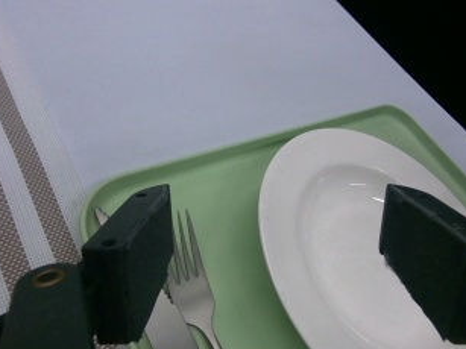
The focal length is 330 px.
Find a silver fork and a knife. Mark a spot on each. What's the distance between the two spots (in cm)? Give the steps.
Silver fork: pixel (198, 293), depth ≈ 19.1 cm
Knife: pixel (170, 336), depth ≈ 17.3 cm
Gap in the image plane ≈ 2.0 cm
Depth gap = 19.1 - 17.3 = 1.8 cm
Total distance = √(gap in the image plane² + depth gap²) = √(2.0² + 1.8²) = 2.7 cm
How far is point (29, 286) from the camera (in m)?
0.06
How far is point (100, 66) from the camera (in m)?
0.27
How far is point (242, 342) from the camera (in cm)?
18.7
